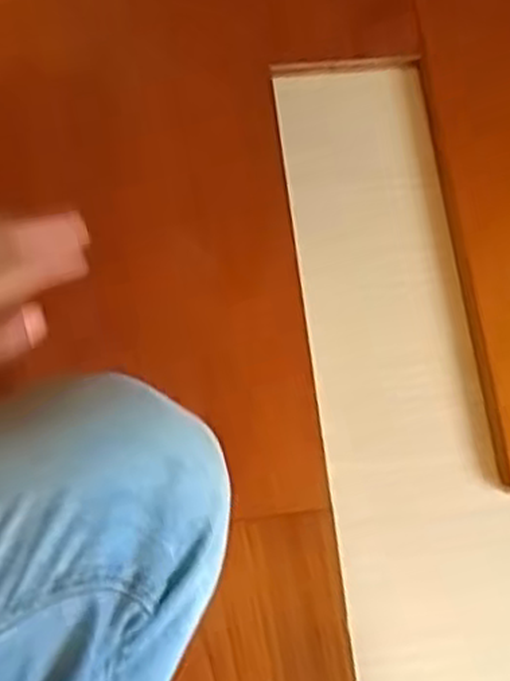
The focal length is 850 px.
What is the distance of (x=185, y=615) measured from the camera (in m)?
0.399

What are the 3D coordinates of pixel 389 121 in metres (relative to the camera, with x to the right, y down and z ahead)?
(0.106, -0.171, 0.671)

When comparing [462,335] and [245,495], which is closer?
[245,495]

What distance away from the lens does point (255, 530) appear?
55.2 cm

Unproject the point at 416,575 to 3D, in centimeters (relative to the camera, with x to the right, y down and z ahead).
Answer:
(10.9, 15.8, 56.5)

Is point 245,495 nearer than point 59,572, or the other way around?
point 59,572

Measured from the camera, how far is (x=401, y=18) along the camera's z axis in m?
0.678

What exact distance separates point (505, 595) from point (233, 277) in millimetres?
295

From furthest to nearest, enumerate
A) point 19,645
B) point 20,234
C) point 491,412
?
point 491,412, point 20,234, point 19,645

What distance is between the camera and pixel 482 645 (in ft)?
1.809

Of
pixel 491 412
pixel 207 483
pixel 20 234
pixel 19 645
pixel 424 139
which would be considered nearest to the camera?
pixel 19 645

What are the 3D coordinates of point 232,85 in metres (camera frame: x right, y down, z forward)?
(-0.018, -0.199, 0.669)

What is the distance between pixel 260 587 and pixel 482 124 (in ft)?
1.282

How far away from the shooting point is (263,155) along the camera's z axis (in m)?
0.668

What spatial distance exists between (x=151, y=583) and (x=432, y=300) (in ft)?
1.130

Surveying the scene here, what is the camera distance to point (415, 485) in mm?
581

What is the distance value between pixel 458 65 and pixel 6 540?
512 millimetres

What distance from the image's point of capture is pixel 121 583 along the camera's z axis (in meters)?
0.366

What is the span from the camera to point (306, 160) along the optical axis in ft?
2.181

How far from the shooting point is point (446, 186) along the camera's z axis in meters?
0.664

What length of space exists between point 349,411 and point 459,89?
273 millimetres

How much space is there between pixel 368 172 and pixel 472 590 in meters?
0.317

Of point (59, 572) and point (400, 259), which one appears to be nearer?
point (59, 572)
